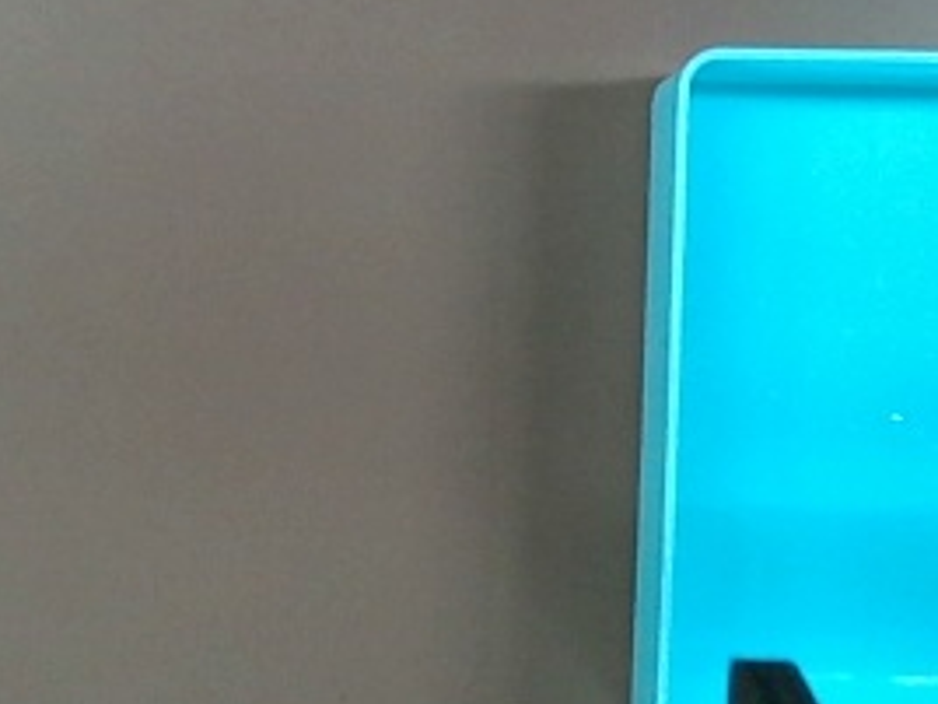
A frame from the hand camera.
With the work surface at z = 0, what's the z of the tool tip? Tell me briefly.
The tool tip's height over the work surface is 42.0 cm.
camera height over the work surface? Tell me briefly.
The camera is 58.0 cm above the work surface.
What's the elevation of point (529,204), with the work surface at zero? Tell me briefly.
Point (529,204) is 0.0 cm above the work surface.
